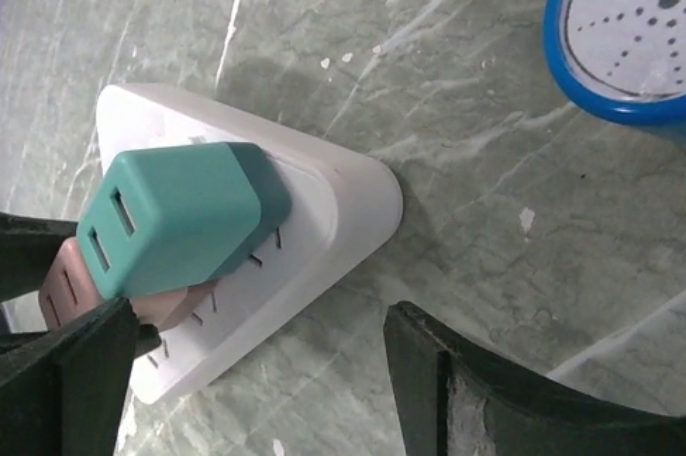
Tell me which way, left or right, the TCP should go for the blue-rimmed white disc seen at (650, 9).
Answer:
right
